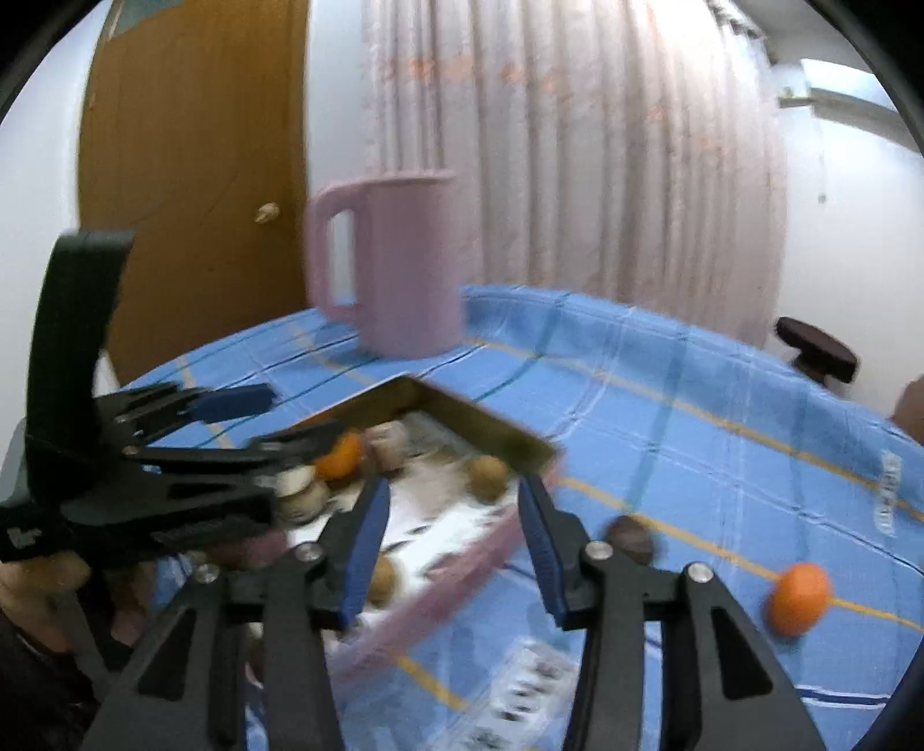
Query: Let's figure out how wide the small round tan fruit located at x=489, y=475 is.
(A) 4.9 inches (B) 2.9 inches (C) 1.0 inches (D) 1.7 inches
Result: (C) 1.0 inches
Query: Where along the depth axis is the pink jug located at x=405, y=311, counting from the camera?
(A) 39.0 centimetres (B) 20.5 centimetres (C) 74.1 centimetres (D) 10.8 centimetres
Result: (A) 39.0 centimetres
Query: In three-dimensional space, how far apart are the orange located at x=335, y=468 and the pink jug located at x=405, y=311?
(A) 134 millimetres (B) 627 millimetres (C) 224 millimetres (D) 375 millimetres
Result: (C) 224 millimetres
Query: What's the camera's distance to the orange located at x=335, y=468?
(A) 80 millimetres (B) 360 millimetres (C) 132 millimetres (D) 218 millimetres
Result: (D) 218 millimetres
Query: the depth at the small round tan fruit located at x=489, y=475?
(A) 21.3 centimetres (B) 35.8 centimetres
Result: (A) 21.3 centimetres
